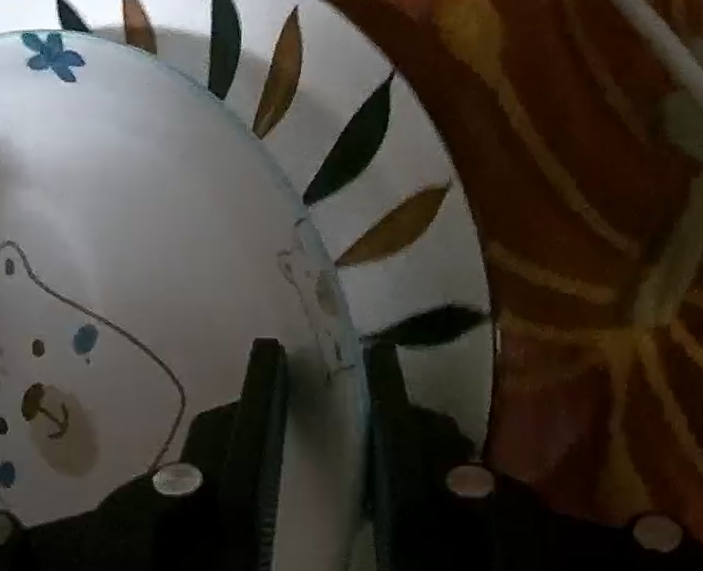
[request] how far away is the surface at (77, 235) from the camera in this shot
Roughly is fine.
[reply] 6 inches
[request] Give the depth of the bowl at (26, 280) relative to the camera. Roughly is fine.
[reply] 6 inches
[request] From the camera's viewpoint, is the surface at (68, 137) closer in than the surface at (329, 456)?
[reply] nope
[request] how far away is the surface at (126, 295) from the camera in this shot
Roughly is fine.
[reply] 6 inches
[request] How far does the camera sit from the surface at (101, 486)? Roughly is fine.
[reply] 6 inches
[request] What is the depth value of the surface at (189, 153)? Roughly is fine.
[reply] 5 inches
